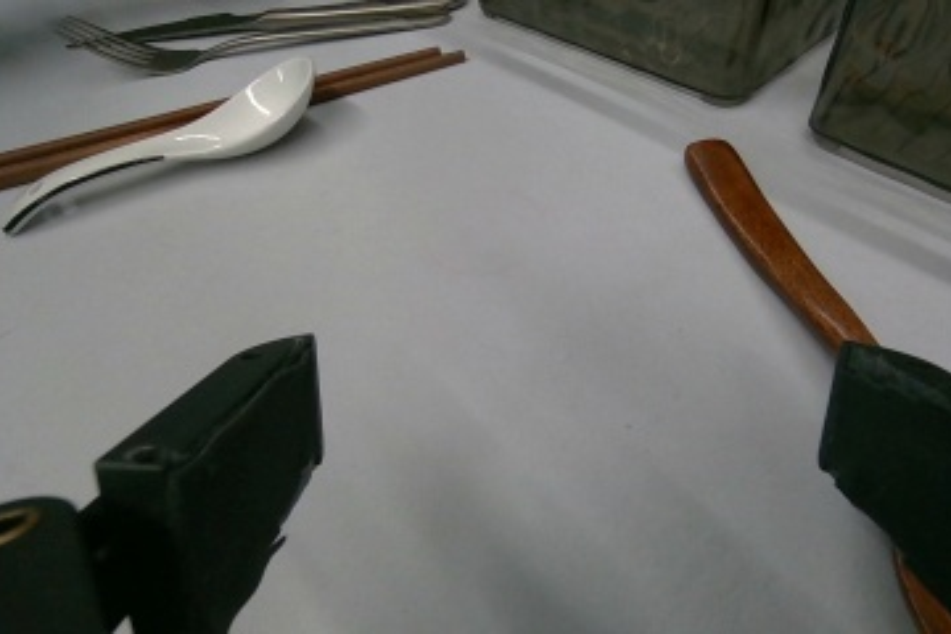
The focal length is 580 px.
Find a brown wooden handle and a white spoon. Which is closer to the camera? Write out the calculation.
Brown wooden handle: pixel (719, 175), depth: about 17.9 cm
White spoon: pixel (262, 112), depth: about 22.6 cm
Depths: 17.9 < 22.6
Closer to the camera: brown wooden handle
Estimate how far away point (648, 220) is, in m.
0.179
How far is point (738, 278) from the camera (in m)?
0.161
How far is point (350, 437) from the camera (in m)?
0.147
